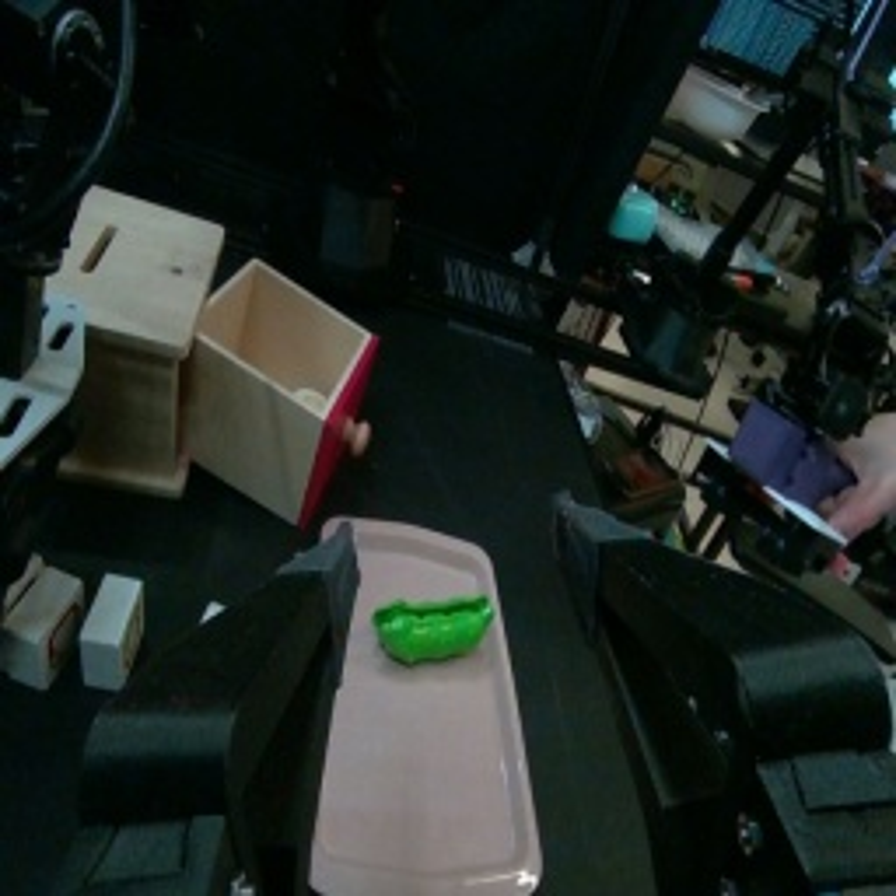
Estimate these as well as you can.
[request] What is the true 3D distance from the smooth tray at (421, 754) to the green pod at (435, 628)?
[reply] 6.4 cm
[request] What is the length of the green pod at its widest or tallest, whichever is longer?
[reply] 8.1 cm
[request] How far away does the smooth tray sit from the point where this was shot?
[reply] 36.3 cm
